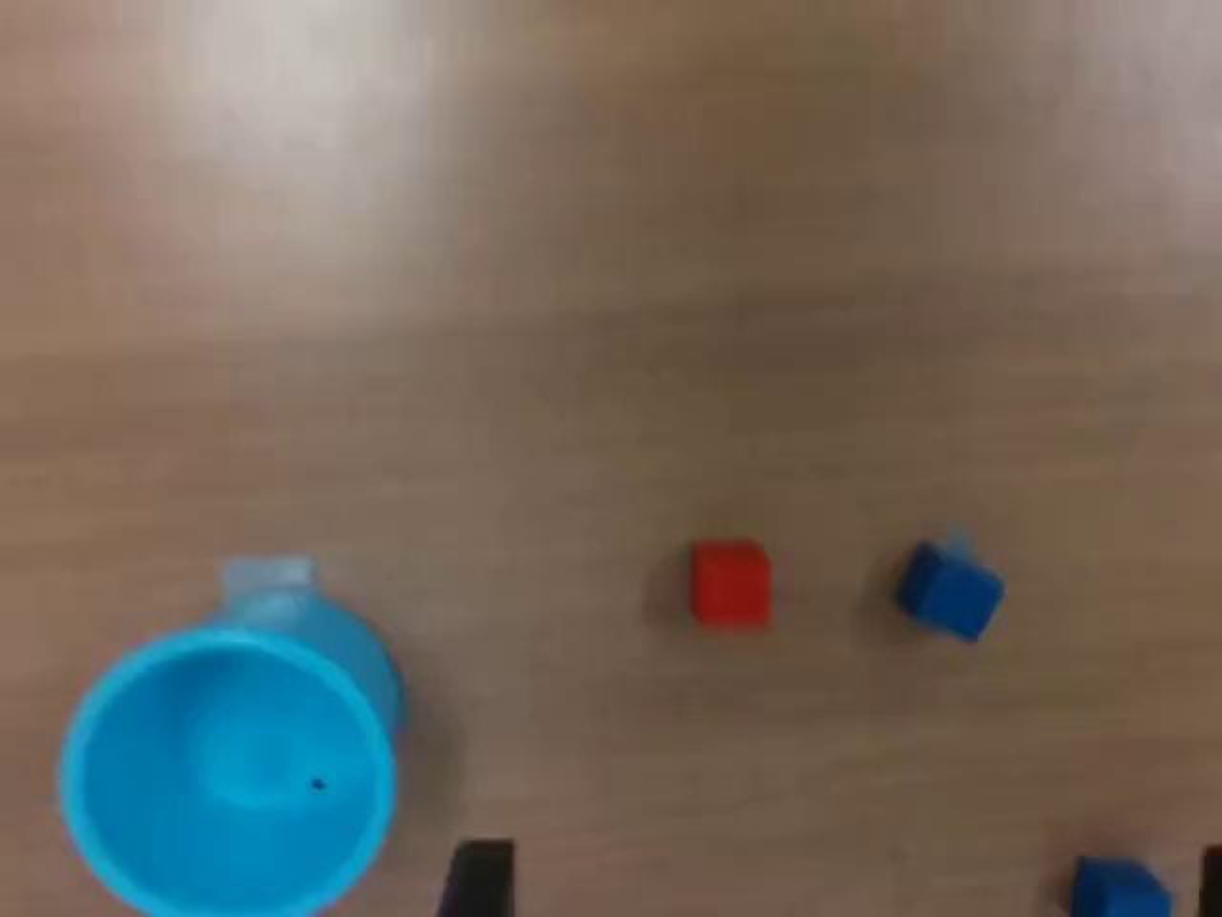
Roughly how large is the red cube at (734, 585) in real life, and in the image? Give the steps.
Physical span: about 2.7 cm
Edges: (692, 585), (770, 585)
Span in the image = 770 - 692 = 78 px
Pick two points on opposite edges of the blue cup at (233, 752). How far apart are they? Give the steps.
Physical span: about 9.8 cm
Edges: (63, 752), (394, 752)
Span in the image = 394 - 63 = 331 px
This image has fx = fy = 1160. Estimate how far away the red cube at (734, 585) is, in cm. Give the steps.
Depth = focal length * physical span / span in the image = 1160 * 2.7 / 78 = 40.2 cm
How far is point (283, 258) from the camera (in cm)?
40.9
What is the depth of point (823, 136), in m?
0.413
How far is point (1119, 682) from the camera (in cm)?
44.8
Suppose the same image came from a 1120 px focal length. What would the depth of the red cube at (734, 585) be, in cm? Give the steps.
Depth = focal length * physical span / span in the image = 1120 * 2.7 / 78 = 38.8 cm
